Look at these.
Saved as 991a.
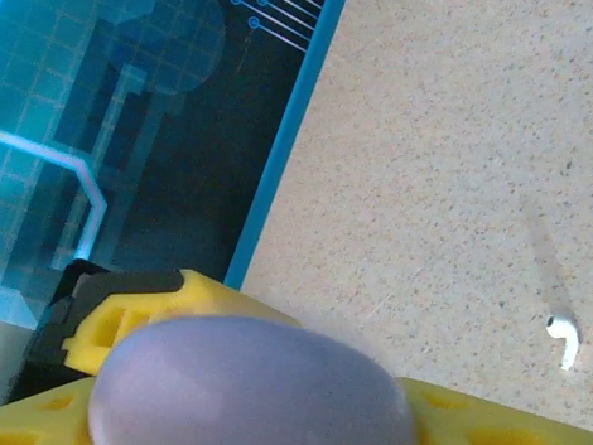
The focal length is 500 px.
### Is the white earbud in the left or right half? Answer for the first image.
right

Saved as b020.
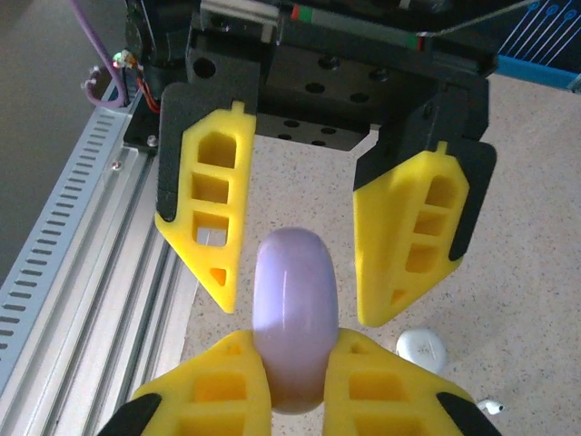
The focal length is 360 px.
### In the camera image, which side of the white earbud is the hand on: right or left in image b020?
left

